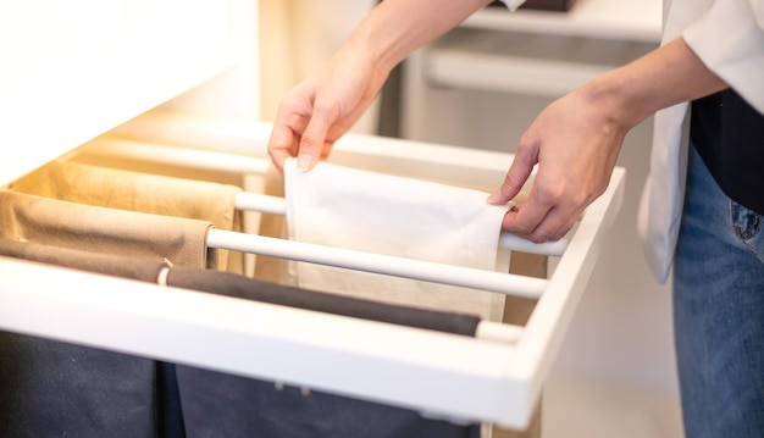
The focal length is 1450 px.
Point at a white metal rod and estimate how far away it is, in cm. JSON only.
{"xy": [259, 168], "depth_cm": 145.9}
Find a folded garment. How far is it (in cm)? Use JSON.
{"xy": [394, 233], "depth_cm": 137.1}
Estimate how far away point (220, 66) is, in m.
1.54
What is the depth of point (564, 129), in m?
1.28
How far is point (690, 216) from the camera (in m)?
1.55
